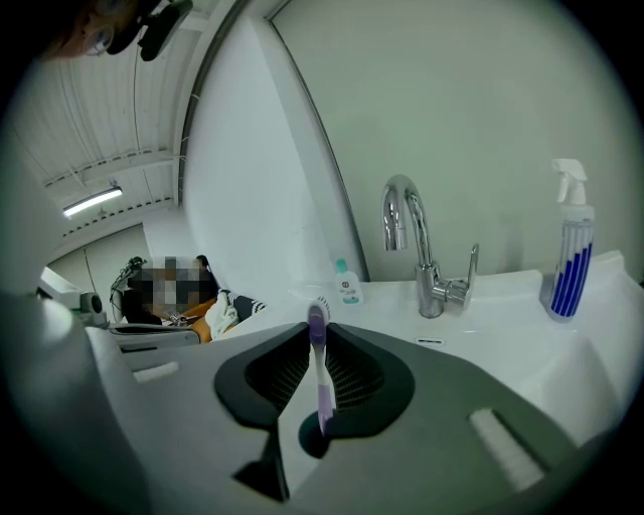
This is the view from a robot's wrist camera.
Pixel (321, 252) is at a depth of 0.48 m.
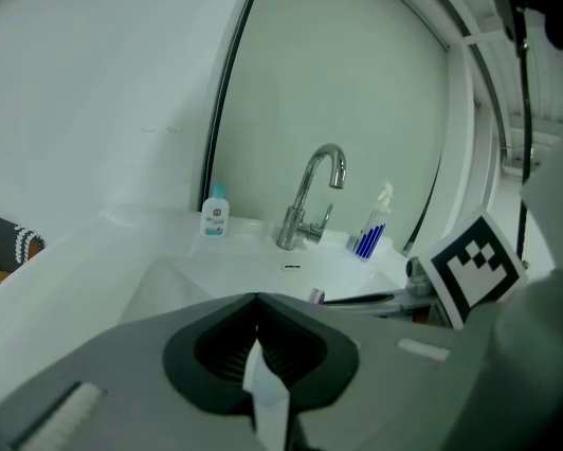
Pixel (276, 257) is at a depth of 0.38 m.
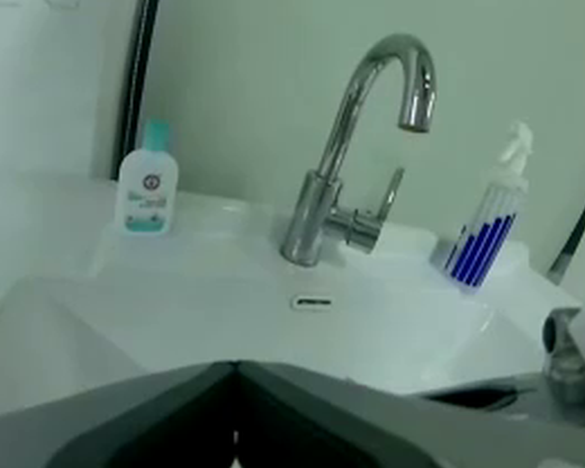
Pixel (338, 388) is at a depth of 0.09 m.
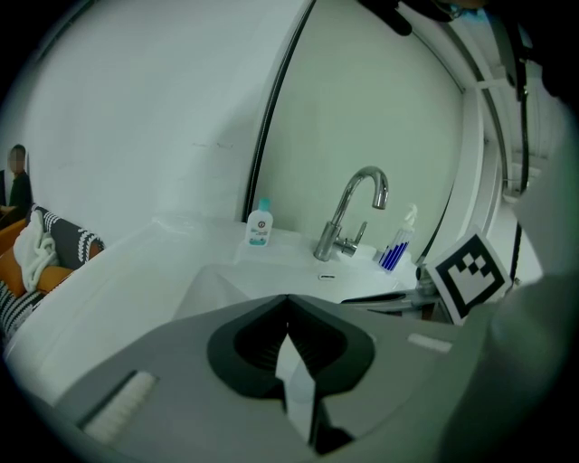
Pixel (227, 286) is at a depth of 0.29 m.
